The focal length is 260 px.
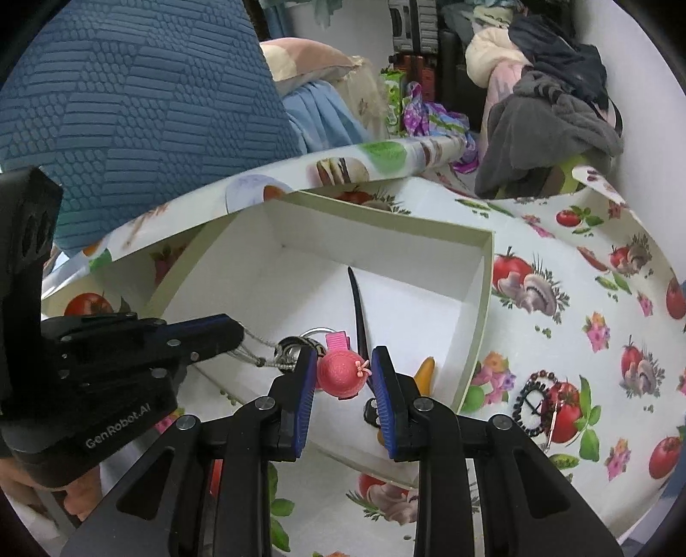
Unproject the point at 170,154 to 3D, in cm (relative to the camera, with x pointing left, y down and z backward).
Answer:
(18.2, -14.2, -21.3)

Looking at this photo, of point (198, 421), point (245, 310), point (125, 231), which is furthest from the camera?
point (245, 310)

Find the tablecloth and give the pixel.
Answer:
[600,300]

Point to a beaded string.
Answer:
[260,362]

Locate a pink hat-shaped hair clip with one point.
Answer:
(343,373)

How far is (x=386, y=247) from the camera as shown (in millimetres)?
236

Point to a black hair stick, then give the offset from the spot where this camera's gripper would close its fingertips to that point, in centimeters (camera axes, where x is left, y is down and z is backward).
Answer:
(358, 300), offset (-1.8, -2.2, -14.5)

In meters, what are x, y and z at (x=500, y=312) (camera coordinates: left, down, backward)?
(-0.169, 0.028, -0.241)

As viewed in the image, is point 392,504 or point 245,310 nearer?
point 392,504

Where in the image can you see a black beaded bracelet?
(532, 403)

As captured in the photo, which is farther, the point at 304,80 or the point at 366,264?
the point at 304,80

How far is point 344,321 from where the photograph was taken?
0.27 metres

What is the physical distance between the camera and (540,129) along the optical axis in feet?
1.34

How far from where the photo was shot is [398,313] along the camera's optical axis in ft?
0.86

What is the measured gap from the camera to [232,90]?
238mm

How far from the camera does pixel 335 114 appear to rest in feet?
1.45

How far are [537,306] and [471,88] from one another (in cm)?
125.6

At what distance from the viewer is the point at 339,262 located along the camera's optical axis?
0.30 meters

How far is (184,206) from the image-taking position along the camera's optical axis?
18.0 cm

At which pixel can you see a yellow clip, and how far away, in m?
(425, 373), 0.206 m

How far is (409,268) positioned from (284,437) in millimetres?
211

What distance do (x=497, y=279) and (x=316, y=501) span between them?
296mm

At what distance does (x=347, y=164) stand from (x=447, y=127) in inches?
41.35
